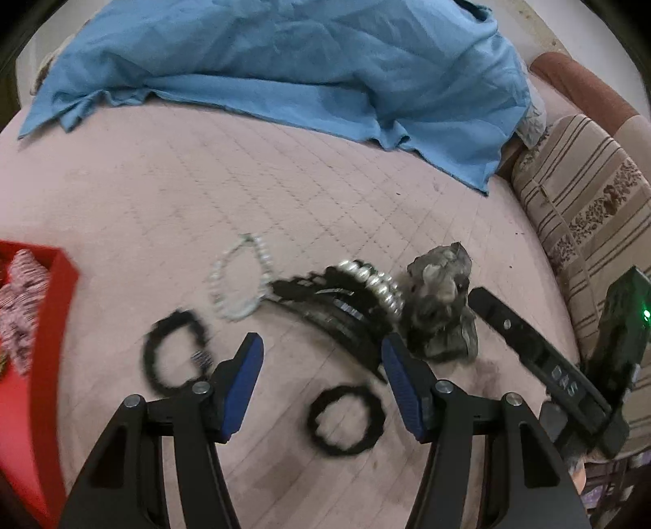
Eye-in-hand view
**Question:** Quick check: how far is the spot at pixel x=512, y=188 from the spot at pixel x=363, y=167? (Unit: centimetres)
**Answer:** I'd say 51.5 centimetres.

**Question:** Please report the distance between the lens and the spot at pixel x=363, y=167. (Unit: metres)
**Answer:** 0.294 metres.

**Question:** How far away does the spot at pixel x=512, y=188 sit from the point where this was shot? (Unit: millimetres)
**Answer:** Its depth is about 506 millimetres.

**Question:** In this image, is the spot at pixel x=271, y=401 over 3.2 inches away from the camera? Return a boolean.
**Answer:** true

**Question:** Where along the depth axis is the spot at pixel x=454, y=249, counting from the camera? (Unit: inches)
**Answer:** I'd estimate 6.9 inches.

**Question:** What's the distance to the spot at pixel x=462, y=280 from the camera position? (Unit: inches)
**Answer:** Maybe 6.4 inches.

